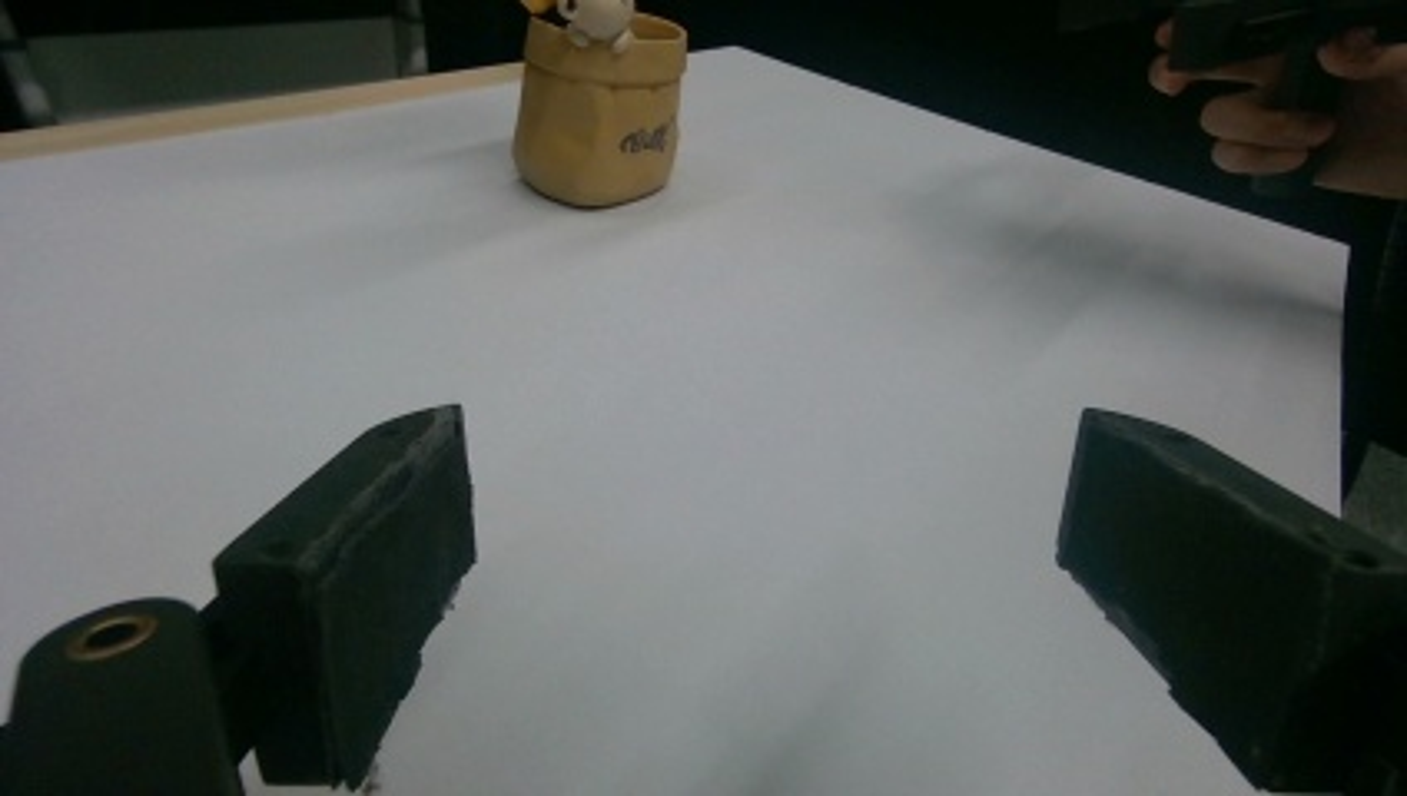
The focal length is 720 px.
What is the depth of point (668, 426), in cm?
23.8
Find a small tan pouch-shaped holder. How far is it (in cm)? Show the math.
Position in the image: (598, 114)
Edge pixels: (521, 101), (676, 115)
Size in pixels = sqrt((676 - 521)^2 + (115 - 101)^2) = 156 px
Physical size ≈ 7.4 cm
Depth = focal length * physical size / size in pixels = 720 * 7.4 / 156 = 34.2 cm
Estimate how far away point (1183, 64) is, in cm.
26.9
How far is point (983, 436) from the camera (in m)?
0.26
